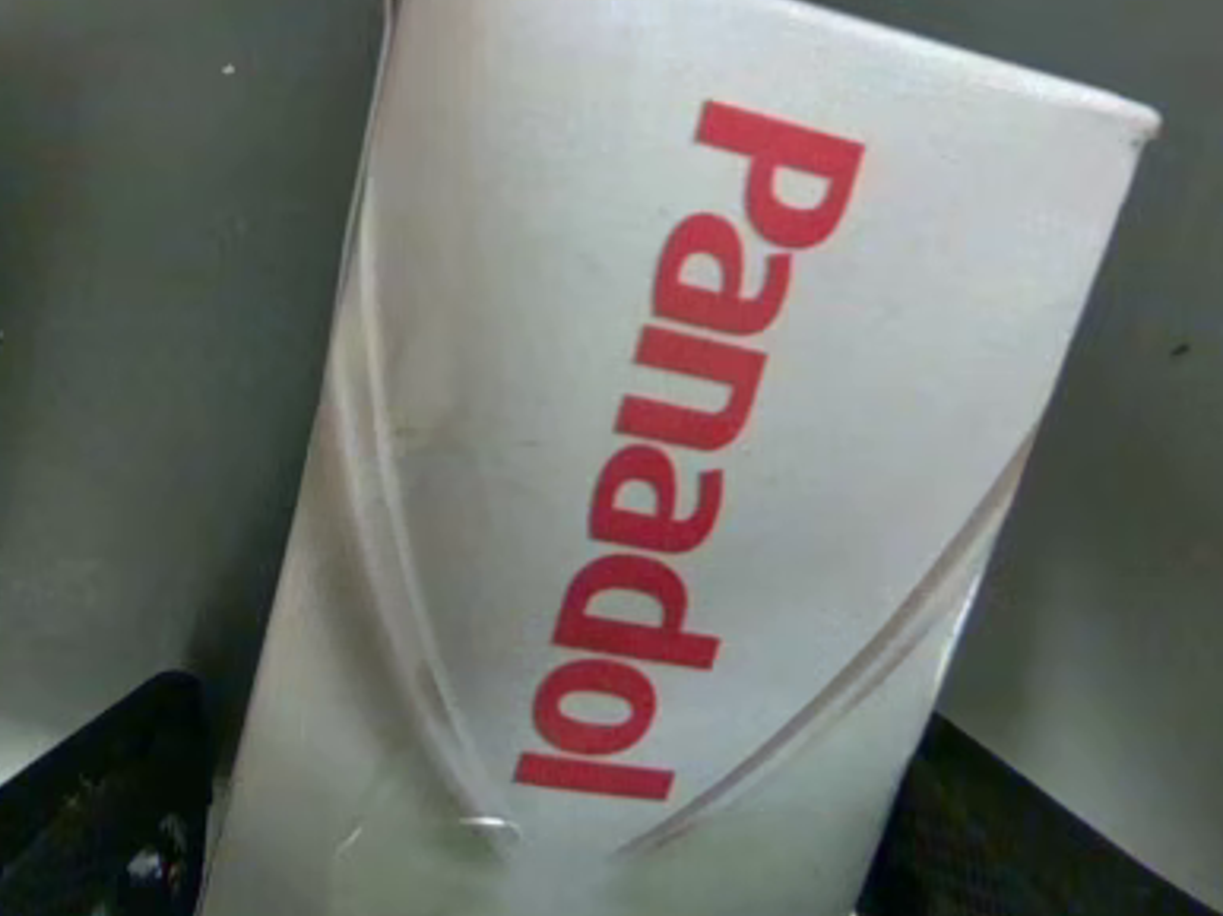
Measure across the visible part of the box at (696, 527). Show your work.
Actual span ≈ 4.7 cm
Edge pixels: (321, 410), (965, 611)
Span in the image = √((965 - 321)² + (611 - 410)²) = 675 px
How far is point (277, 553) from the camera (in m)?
0.09
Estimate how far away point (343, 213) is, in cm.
8.1
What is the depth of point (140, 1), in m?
0.08
